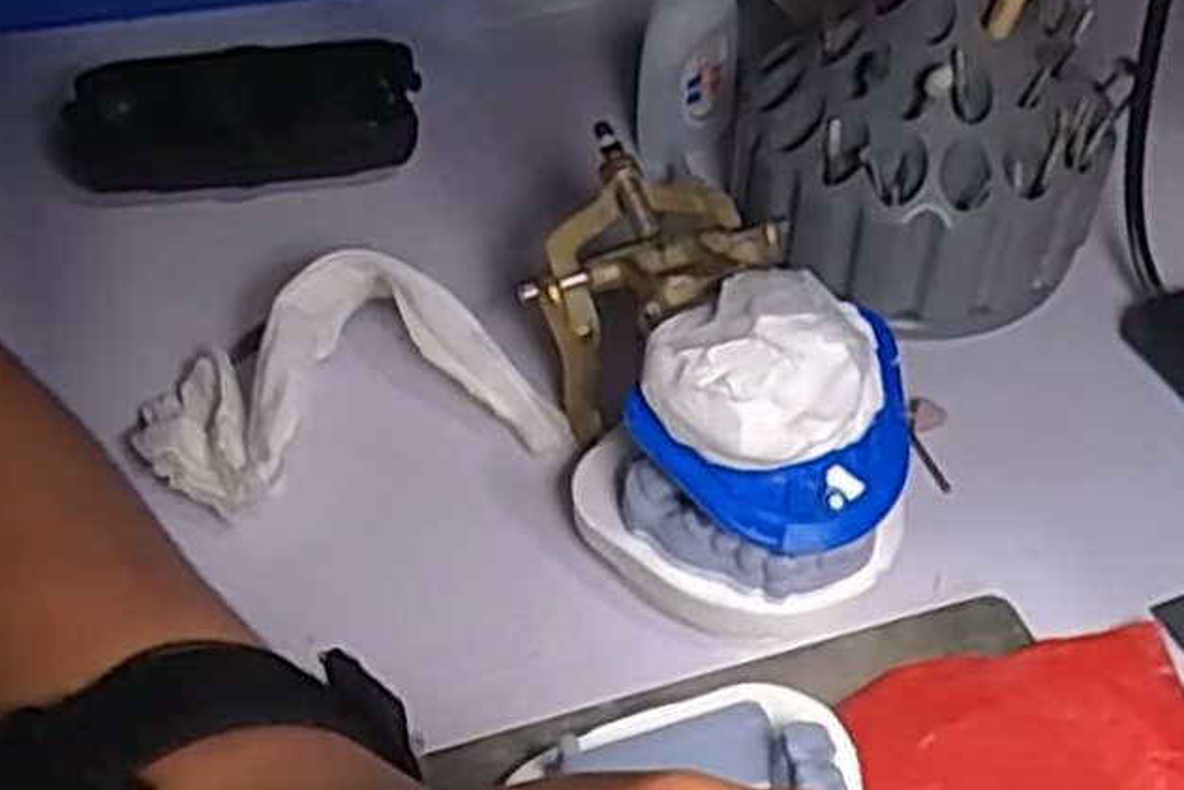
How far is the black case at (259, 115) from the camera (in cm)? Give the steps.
Endpoints: (57, 129), (414, 106)
Real size ≈ 12.0 cm
Size in the image = sqrt((414 - 57)^2 + (129 - 106)^2) = 358 px
Focal length ≈ 1410 px
Distance from the camera = focal length * real size / size in the image = 1410 * 12.0 / 358 = 47.3 cm
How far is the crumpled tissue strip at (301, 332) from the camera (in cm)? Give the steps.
Endpoints: (133, 452), (531, 382)
Real size ≈ 11.0 cm
Size in the image = sqrt((531 - 133)^2 + (452 - 382)^2) = 404 px
Distance from the camera = focal length * real size / size in the image = 1410 * 11.0 / 404 = 38.4 cm
